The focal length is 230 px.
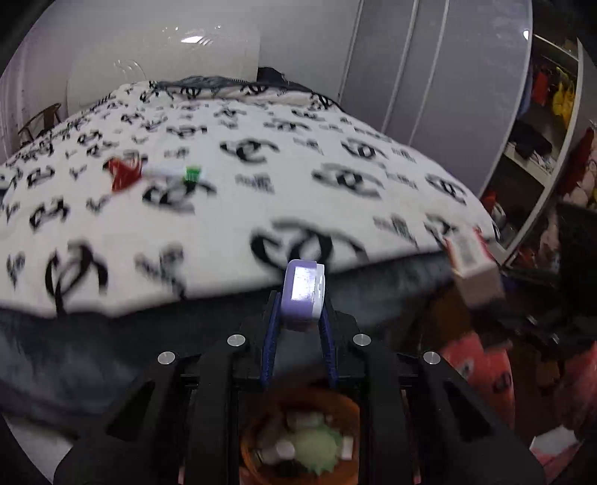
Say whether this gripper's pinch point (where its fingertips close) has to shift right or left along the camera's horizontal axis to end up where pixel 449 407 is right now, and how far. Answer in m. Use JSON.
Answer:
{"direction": "right", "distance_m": 0.043}

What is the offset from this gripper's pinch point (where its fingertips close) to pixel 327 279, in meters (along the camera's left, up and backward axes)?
(-0.027, -0.002, -0.093)

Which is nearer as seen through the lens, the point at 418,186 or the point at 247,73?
the point at 418,186

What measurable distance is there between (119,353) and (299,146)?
0.455 m

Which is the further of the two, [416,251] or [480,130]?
[480,130]

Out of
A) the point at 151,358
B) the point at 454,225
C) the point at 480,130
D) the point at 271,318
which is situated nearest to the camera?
the point at 271,318

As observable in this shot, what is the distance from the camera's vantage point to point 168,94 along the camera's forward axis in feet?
2.414

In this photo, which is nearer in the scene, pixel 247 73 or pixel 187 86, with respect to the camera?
pixel 187 86

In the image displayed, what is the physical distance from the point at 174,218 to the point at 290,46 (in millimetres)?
2383

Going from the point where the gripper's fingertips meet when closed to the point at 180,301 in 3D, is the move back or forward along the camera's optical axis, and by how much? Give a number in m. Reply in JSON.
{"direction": "forward", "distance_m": 0.036}

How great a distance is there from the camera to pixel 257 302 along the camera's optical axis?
189 mm

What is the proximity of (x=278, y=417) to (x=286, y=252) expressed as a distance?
44.1 cm

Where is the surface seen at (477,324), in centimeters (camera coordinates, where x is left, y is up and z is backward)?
(-12.6, -5.8, -11.9)

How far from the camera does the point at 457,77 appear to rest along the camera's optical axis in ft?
3.671

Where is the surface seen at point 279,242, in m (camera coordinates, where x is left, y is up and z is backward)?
(0.023, 0.000, -0.245)

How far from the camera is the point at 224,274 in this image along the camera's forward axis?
200 mm

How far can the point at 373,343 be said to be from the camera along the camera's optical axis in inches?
2.99

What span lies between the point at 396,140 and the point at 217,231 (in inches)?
84.06

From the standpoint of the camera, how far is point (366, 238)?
269 millimetres

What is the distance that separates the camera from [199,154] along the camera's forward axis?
0.375 m

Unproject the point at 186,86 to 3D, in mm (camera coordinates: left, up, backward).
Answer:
(499, 679, -739)

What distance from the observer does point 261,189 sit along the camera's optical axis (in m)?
0.318

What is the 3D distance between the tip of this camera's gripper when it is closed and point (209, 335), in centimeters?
8.9

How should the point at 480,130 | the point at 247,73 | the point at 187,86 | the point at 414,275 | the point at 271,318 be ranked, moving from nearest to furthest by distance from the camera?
1. the point at 271,318
2. the point at 414,275
3. the point at 187,86
4. the point at 480,130
5. the point at 247,73

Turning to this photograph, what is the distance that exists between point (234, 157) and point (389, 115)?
6.789ft

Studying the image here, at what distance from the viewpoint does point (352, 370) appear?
0.066 m

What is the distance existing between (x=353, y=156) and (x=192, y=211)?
34.6 cm
